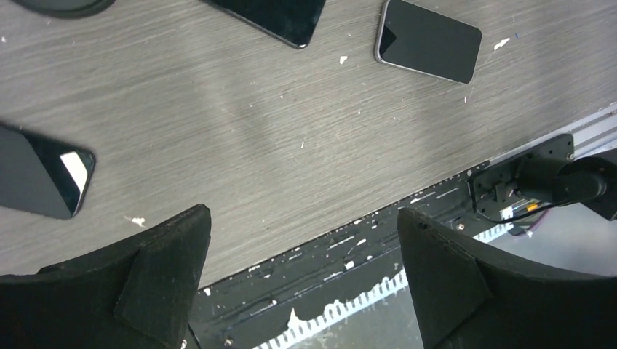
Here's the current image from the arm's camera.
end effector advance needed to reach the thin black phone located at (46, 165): 0.11 meters.
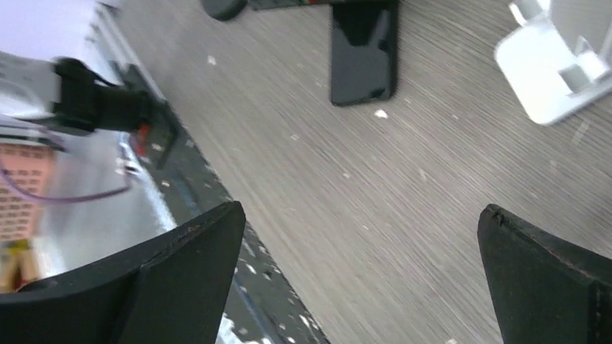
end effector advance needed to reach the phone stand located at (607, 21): 0.07 meters.
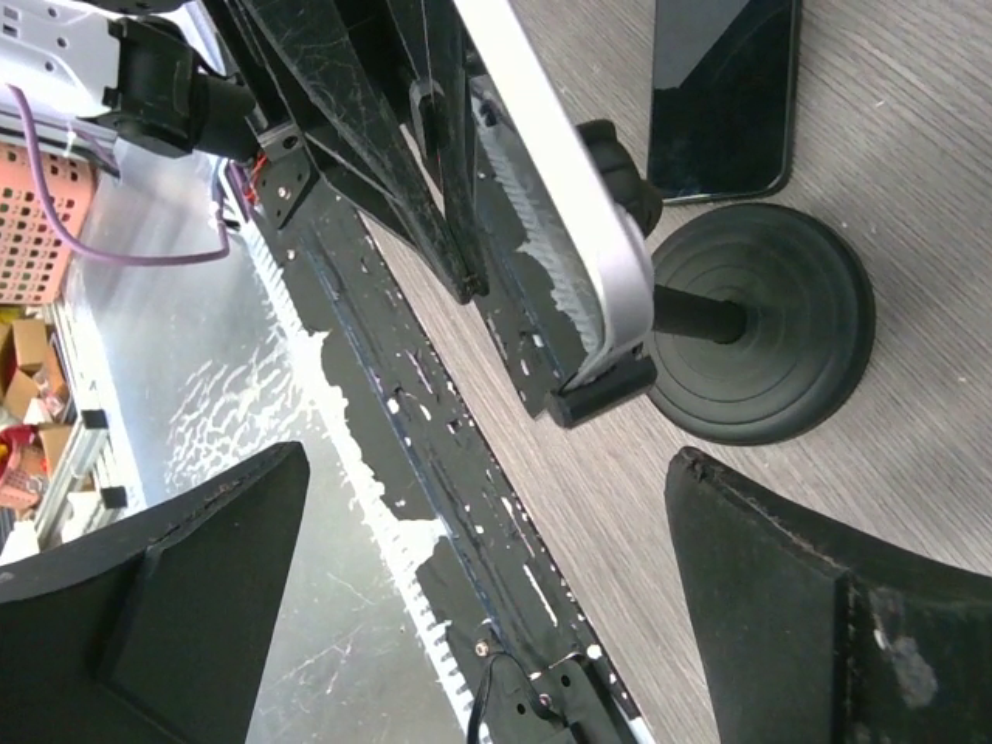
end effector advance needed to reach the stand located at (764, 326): 0.13 meters.
